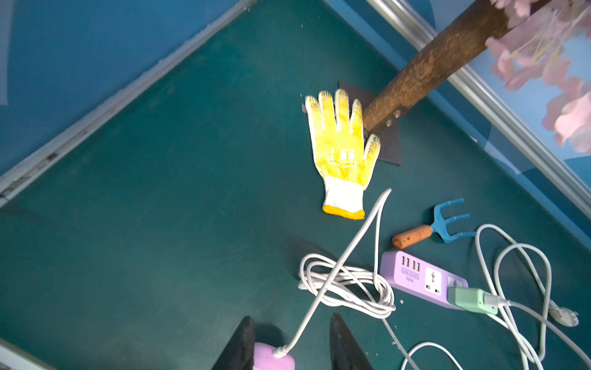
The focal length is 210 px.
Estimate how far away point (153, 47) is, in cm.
28.7
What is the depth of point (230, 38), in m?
0.343
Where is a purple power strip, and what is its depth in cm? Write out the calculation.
Position in the image: (411, 275)
Opposite edges: (416, 295), (428, 263)
Apparent size = √((428 − 416)² + (295 − 263)²) = 34 px
Actual size ≈ 5.2 cm
Depth = focal length × actual size ÷ apparent size = 210 × 5.2 ÷ 34 = 32.1 cm
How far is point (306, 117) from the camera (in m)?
0.353
